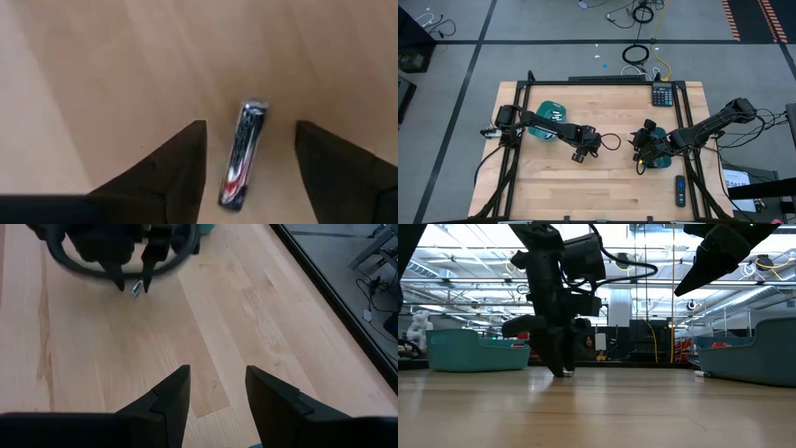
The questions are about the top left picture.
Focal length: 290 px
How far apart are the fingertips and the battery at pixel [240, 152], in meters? 0.011
